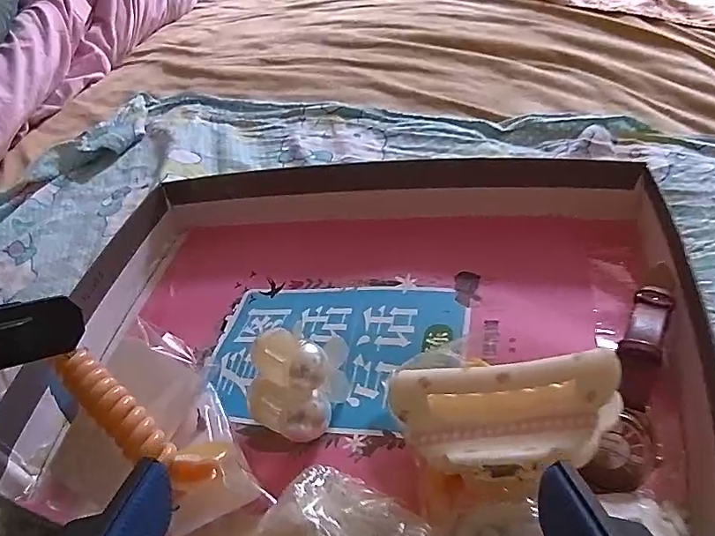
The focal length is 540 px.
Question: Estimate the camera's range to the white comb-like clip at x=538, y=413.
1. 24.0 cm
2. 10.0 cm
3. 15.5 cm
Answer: 3.

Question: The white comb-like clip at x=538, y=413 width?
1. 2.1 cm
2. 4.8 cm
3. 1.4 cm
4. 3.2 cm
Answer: 4.

